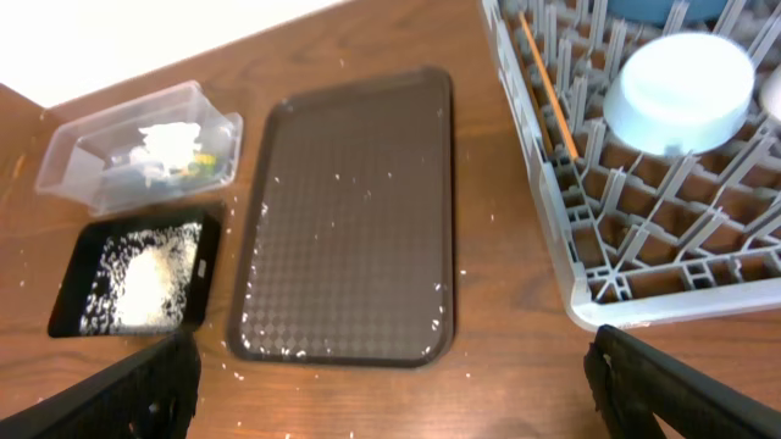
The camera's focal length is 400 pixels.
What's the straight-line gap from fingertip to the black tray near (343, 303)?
That's about 39.7 cm.

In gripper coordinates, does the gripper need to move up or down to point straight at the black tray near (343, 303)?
The gripper should go down.

